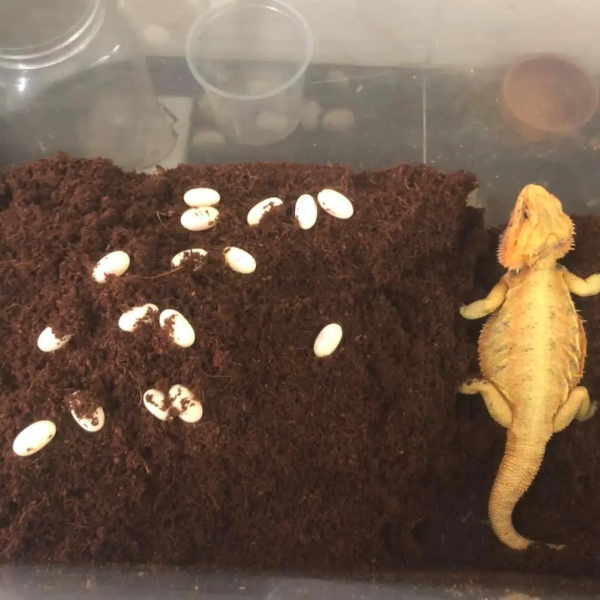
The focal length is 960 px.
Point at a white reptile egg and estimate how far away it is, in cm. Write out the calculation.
Pixel: (34, 438)
Edges: (14, 452), (54, 424)
Size in the image = √((54 - 14)² + (452 - 424)²) = 49 px
True size ≈ 2.6 cm
Distance = focal length × true size / size in the image = 960 × 2.6 / 49 = 50.9 cm
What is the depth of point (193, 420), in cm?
51.4
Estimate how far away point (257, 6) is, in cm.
69.4
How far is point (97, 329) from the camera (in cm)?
52.8
